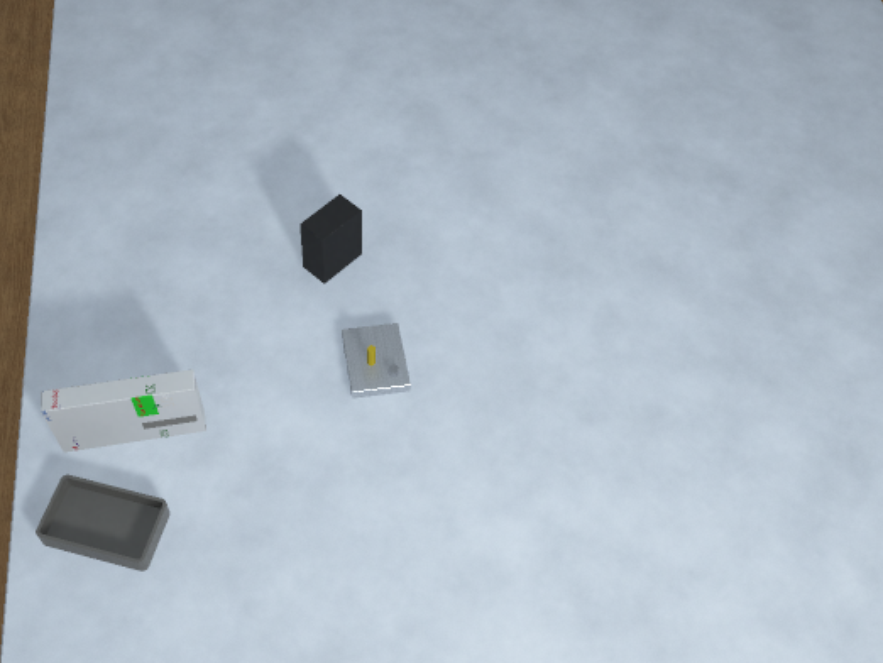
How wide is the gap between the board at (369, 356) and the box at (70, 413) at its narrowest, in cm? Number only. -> 13
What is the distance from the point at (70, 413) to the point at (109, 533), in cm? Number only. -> 10
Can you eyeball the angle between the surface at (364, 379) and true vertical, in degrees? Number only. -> 90
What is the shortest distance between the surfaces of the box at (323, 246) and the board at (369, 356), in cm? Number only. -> 6
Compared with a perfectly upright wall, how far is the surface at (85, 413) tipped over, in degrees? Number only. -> 2
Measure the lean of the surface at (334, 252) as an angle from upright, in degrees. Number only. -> 0
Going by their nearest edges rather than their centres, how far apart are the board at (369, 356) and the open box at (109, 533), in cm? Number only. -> 19
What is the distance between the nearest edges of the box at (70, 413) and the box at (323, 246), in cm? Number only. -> 17
